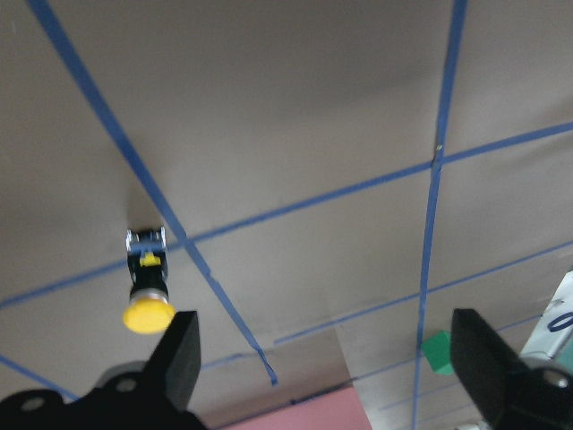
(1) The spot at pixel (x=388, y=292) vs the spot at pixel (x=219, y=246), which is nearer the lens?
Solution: The spot at pixel (x=219, y=246)
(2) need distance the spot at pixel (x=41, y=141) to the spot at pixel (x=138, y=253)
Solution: 11.4 centimetres
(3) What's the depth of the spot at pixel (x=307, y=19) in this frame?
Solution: 25.4 centimetres
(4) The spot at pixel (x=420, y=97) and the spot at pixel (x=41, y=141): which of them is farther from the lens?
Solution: The spot at pixel (x=420, y=97)
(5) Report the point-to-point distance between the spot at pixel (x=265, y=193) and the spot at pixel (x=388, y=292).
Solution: 25.7 centimetres
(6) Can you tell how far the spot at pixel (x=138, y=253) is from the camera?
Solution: 34.5 centimetres
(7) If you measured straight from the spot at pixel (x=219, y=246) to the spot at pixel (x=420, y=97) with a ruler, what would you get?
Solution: 21.6 centimetres
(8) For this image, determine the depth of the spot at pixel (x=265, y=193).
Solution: 35.5 centimetres
